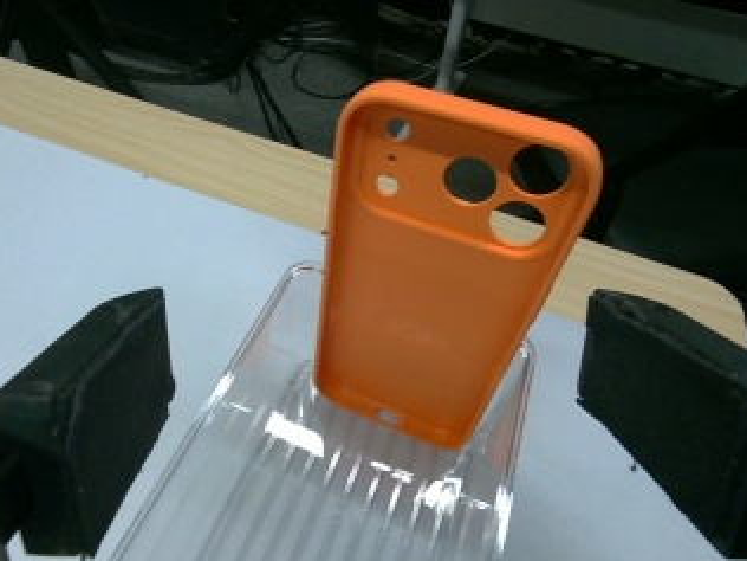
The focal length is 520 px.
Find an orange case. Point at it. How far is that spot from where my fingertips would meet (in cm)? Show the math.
Where the fingertips would meet: pixel (370, 313), depth ~ 11.2 cm
Orange case: pixel (436, 289), depth ~ 18.6 cm
Forward = object depth - fingertip depth = 18.6 - 11.2 = 7.4 cm
Right of the fingertips ~ 3.0 cm
Down from the fingertips ~ -0.4 cm
Total distance = sqrt(forward**2 + right**2 + down**2) = sqrt(7.4**2 + 3.0**2 + (-0.4)**2) = 8.0 cm
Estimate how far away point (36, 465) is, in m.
0.062
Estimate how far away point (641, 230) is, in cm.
65.6
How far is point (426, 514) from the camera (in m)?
0.221
